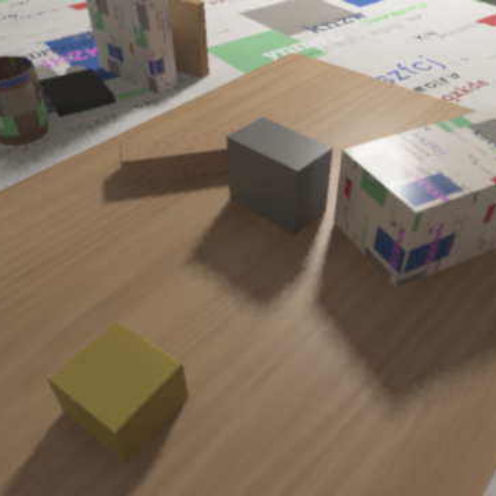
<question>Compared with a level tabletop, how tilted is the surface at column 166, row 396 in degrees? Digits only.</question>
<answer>90</answer>
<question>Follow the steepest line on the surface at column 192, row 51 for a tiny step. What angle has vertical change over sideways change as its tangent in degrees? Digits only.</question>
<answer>90</answer>
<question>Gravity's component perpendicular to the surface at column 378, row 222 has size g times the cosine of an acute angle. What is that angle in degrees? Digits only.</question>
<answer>90</answer>
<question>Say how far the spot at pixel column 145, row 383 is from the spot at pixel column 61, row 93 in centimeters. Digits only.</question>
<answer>36.2</answer>
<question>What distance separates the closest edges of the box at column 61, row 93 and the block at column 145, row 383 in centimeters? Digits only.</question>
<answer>28.9</answer>
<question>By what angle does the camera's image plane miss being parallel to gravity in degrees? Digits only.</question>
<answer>42</answer>
